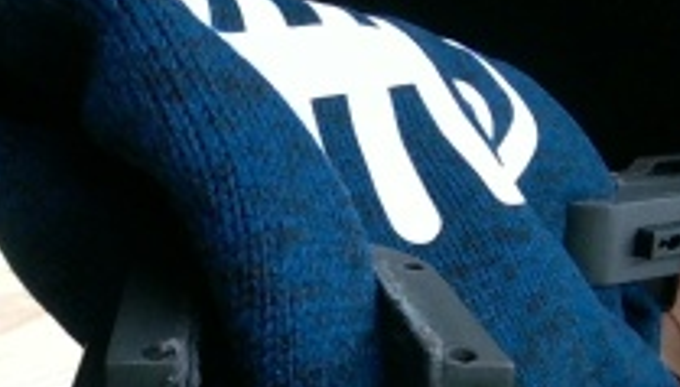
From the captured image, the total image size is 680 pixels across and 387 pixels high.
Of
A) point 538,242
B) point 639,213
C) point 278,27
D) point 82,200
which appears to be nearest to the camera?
point 82,200

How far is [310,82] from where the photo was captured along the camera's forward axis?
14.7cm

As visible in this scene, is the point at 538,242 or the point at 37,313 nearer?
the point at 538,242

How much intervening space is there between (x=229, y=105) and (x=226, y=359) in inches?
1.25

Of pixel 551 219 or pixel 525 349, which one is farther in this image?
pixel 551 219

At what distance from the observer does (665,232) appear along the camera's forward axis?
0.704 ft

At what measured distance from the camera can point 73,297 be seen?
0.104 meters

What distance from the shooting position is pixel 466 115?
0.186 meters

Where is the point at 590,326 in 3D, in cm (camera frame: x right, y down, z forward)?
(6.0, 3.3, 18.4)

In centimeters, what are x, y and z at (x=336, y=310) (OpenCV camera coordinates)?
(-0.1, 1.4, 8.4)

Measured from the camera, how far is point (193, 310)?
0.286ft

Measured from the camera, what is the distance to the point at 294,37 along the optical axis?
0.154 metres

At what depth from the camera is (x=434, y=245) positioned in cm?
15.0

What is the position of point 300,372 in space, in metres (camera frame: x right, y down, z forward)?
(-0.005, 0.021, 0.081)

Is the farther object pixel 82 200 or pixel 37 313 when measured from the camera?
pixel 37 313

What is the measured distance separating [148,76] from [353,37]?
0.302 ft

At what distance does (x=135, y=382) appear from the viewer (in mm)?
72

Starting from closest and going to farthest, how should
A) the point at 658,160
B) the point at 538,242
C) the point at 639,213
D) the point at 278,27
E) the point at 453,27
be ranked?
the point at 278,27
the point at 538,242
the point at 639,213
the point at 658,160
the point at 453,27

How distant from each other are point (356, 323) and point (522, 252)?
0.093 m

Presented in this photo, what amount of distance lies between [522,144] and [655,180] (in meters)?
0.072

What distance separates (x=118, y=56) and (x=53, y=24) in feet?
0.039

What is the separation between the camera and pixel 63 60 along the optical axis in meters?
0.090

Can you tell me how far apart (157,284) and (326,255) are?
0.074ft
